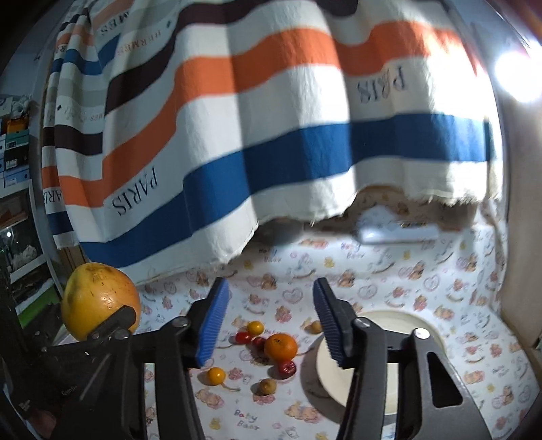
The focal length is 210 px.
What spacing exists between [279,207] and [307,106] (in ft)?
0.456

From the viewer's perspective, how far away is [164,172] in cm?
27.3

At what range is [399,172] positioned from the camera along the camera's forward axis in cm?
26.2

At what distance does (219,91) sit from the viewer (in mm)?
211

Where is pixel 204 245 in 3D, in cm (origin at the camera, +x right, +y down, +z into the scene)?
(-7.7, 2.1, 23.3)

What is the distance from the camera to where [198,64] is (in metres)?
0.183

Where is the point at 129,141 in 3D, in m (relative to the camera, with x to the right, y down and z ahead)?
(-0.244, -0.149, 0.274)

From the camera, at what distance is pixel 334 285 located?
32.9cm

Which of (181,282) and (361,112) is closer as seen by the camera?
(361,112)

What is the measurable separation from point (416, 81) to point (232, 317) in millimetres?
490

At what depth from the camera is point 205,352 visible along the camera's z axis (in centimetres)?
6.8

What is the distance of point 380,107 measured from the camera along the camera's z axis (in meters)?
0.256

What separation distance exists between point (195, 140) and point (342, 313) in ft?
0.700

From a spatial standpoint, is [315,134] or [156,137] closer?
[315,134]

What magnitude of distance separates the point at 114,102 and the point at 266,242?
375 mm

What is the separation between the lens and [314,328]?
31.3 centimetres

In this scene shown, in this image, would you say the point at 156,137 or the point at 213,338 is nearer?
the point at 213,338

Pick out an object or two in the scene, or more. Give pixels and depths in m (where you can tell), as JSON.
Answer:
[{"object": "bright lamp", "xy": [518, 71]}, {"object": "cream plate", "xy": [400, 325], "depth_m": 0.265}, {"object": "red fruit", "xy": [287, 368], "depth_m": 0.239}]
